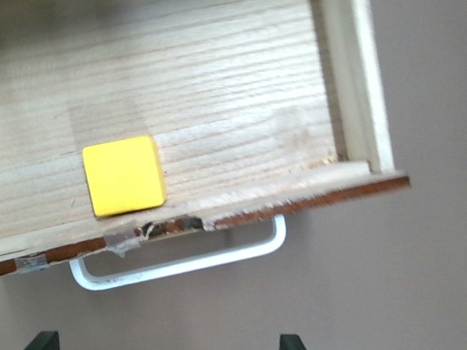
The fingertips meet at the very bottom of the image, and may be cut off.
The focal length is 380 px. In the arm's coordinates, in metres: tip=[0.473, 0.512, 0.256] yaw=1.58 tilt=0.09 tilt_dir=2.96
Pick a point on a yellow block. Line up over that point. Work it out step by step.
Yellow block: at (123, 167)
Going straight down, the gripper lands at: (182, 253)
Error right in the image ≈ -0.037 m
Error up in the image ≈ 0.084 m
Image right, in the arm's axes = (cos(yaw), sin(yaw)) = (cos(1.58), sin(1.58)) = (-0.009, 1.000)
Image up, in the arm's axes = (-sin(yaw), cos(yaw)) = (-1.000, -0.009)
Move = error right × image right + error up × image up = -0.037 × (-0.009, 1.000) + 0.084 × (-1.000, -0.009) = (-0.084, -0.038) m
Goal = tip + move = (0.473, 0.512) + (-0.084, -0.038) = (0.389, 0.474) m
Length of the move = √((-0.084)² + (-0.038)²) = 0.092 m
Lined up before moving (within 0.02 m)? 0.092 ≥ 0.02, so no
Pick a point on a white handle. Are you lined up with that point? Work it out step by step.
White handle: at (91, 282)
Going straight down, the gripper lands at: (182, 253)
Error right in the image ≈ -0.068 m
Error up in the image ≈ -0.001 m
Image right, in the arm's axes = (cos(yaw), sin(yaw)) = (cos(1.58), sin(1.58)) = (-0.009, 1.000)
Image up, in the arm's axes = (-sin(yaw), cos(yaw)) = (-1.000, -0.009)
Move = error right × image right + error up × image up = -0.068 × (-0.009, 1.000) + (-0.001) × (-1.000, -0.009) = (0.002, -0.068) m
Goal = tip + move = (0.473, 0.512) + (0.002, -0.068) = (0.475, 0.444) m
Length of the move = √(0.002² + (-0.068)²) = 0.068 m
Lined up (within 0.02 m)? 0.068 ≥ 0.02, so no
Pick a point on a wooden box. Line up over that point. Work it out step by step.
Wooden box: at (248, 72)
Going straight down, the gripper lands at: (182, 253)
Error right in the image ≈ 0.058 m
Error up in the image ≈ 0.163 m
Image right, in the arm's axes = (cos(yaw), sin(yaw)) = (cos(1.58), sin(1.58)) = (-0.009, 1.000)
Image up, in the arm's axes = (-sin(yaw), cos(yaw)) = (-1.000, -0.009)
Move = error right × image right + error up × image up = 0.058 × (-0.009, 1.000) + 0.163 × (-1.000, -0.009) = (-0.164, 0.057) m
Goal = tip + move = (0.473, 0.512) + (-0.164, 0.057) = (0.309, 0.569) m
Length of the move = √((-0.164)² + 0.057²) = 0.174 m
Lined up before moving (within 0.02 m)? 0.174 ≥ 0.02, so no
